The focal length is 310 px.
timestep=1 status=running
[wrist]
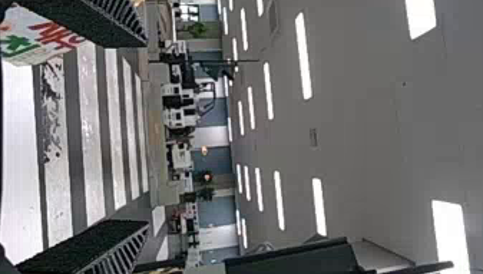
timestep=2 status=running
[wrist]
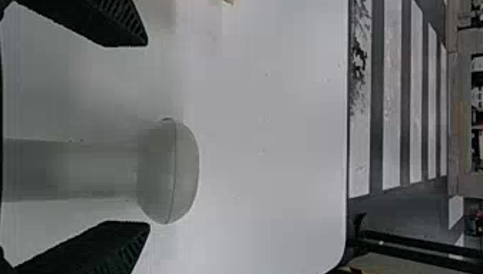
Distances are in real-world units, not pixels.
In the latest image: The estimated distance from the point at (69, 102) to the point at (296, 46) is twenty-nine centimetres.
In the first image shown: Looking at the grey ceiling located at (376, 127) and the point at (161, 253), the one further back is the point at (161, 253).
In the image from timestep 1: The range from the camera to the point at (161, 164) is seven hundred fifty-one centimetres.
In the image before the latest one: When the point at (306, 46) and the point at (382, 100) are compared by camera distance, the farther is the point at (306, 46).
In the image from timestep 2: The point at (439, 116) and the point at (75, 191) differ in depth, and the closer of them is the point at (75, 191).
